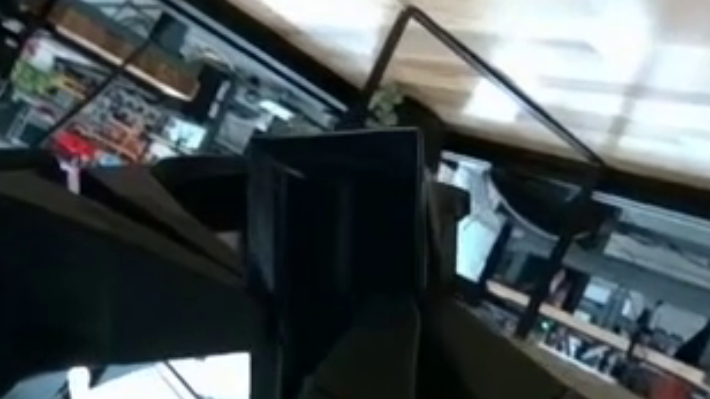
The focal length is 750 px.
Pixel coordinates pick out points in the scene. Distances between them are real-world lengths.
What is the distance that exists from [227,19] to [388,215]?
1.703ft

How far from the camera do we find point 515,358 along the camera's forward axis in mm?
82

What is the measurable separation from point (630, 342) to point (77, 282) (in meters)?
3.659

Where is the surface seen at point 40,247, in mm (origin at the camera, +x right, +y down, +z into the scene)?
(-72, 11, 171)

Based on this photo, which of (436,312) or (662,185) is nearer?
(436,312)

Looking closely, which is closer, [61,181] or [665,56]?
[61,181]

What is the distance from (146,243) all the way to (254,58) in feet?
1.769

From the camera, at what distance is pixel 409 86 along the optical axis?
23.20 inches

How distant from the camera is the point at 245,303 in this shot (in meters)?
0.157

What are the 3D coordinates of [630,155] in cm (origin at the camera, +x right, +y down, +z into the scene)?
(17.9, -2.9, 48.5)

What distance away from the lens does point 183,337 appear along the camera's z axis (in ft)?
0.538

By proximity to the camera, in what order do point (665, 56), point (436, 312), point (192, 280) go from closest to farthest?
1. point (436, 312)
2. point (192, 280)
3. point (665, 56)

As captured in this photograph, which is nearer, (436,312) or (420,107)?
(436,312)

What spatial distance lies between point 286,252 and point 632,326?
3720 millimetres

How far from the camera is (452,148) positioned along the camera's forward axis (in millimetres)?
660

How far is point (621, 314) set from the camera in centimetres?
361.4

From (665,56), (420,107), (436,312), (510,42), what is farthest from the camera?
(420,107)

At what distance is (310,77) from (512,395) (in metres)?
0.598

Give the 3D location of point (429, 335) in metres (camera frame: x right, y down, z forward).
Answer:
(0.009, 0.016, 0.089)

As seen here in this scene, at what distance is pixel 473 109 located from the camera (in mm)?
564

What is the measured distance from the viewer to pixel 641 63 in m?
0.336

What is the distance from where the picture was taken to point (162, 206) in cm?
18.5

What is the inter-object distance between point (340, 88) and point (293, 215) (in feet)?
1.803
